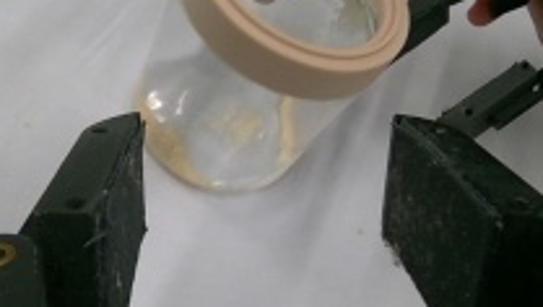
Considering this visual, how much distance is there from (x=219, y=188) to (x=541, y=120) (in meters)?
0.223

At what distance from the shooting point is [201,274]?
22.1cm

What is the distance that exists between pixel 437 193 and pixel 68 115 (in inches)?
7.10

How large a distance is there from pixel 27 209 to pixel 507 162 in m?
0.255

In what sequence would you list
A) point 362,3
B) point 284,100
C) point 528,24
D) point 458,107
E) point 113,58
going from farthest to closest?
point 528,24, point 113,58, point 458,107, point 362,3, point 284,100

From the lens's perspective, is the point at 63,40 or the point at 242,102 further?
the point at 63,40

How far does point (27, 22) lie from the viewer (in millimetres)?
244

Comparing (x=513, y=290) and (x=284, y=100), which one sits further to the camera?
(x=284, y=100)

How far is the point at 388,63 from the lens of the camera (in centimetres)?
18.8

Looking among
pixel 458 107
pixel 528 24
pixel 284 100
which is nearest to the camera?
pixel 284 100

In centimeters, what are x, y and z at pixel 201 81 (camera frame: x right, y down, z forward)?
(-2.5, -2.5, 19.4)

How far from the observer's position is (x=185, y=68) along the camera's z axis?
0.644ft

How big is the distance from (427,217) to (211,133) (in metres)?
0.130

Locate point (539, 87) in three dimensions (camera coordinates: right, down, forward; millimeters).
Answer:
(104, -26, 232)

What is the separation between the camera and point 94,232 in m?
0.072

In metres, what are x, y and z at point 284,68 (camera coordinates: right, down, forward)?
(0.003, -0.025, 0.171)

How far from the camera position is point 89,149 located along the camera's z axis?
3.55 inches

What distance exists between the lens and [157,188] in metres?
0.231

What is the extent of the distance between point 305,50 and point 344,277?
0.116m

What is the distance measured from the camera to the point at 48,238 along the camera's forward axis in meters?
0.072

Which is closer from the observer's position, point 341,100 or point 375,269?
point 341,100

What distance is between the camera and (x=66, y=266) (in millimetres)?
72

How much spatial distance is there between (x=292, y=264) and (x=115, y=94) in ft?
0.348
